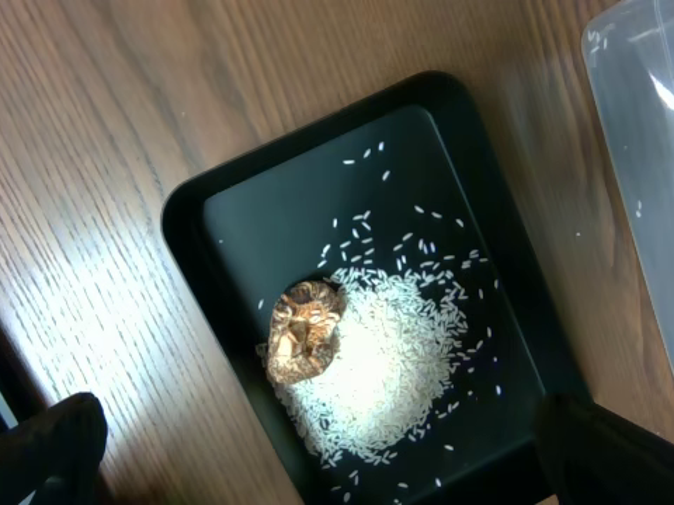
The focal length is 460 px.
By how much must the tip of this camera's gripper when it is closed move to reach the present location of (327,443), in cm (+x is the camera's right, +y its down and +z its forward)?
(-0.2, 9.5, 21.1)

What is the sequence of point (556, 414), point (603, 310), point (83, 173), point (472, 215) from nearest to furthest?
point (556, 414), point (83, 173), point (472, 215), point (603, 310)

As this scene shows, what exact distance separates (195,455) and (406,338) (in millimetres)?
159

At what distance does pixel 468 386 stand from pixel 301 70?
0.236m

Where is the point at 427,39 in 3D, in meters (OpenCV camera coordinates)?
(0.057, -0.135, 0.291)

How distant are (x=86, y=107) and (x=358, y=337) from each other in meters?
0.219

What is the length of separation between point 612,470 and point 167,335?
0.262 m

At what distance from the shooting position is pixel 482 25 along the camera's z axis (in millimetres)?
296

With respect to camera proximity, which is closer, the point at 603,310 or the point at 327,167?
the point at 327,167

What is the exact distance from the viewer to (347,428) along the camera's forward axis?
0.306 metres

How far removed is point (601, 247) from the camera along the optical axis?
1.062 feet

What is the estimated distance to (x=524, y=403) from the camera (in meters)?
0.325

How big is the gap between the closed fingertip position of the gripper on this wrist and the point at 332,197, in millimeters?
206

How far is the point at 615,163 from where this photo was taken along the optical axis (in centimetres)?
31.6

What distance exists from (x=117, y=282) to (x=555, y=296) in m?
0.292

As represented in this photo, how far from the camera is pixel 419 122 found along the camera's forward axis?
0.291 meters

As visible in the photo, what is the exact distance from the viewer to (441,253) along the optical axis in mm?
303

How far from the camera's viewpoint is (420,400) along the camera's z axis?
1.023 ft

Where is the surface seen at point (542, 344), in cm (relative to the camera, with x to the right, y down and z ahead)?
(13.7, 6.2, 30.9)

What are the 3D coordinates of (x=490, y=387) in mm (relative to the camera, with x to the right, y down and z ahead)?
(106, 94, 319)

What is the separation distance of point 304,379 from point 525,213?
0.602 ft

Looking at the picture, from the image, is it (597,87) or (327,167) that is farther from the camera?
(597,87)

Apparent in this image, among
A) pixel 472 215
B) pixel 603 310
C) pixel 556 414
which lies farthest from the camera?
pixel 603 310

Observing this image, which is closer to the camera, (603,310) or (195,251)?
(195,251)

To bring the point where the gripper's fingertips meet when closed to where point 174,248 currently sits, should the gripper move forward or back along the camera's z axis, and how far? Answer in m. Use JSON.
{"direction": "forward", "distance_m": 0.157}

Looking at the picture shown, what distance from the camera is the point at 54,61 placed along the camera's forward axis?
0.850ft

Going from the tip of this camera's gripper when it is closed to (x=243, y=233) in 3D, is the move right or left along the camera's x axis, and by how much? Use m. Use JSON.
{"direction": "left", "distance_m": 0.054}
